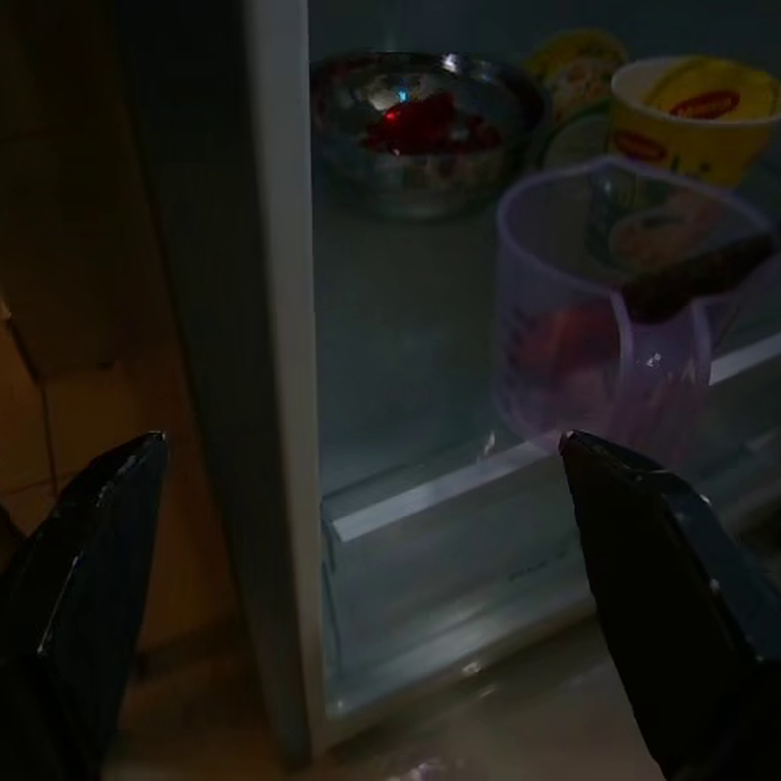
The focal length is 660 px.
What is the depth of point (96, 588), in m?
0.078
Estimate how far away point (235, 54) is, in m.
0.128
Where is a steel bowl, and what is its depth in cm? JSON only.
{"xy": [357, 88], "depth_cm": 48.3}
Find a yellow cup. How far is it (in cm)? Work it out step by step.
Pixel: (677, 90)
Edge pixels: (612, 88), (771, 138)
Apparent span = sqrt((771 - 612)^2 + (138 - 88)^2) = 167 px
Actual span ≈ 9.4 cm
Depth = focal length * actual span / apparent span = 660 * 9.4 / 167 = 37.1 cm
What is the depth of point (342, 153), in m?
0.434
